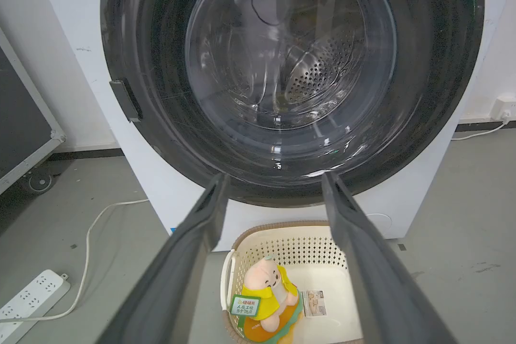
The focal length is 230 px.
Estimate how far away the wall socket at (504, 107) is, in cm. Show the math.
Physical size: about 10.5 cm
Endpoints: (499, 120), (510, 96)
Size in pixels = sqrt((510 - 499)^2 + (120 - 96)^2) = 26 px
Depth = focal length * physical size / size in pixels = 230 * 10.5 / 26 = 92.9 cm
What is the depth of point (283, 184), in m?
0.423
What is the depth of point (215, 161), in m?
0.393
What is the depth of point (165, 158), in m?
0.386
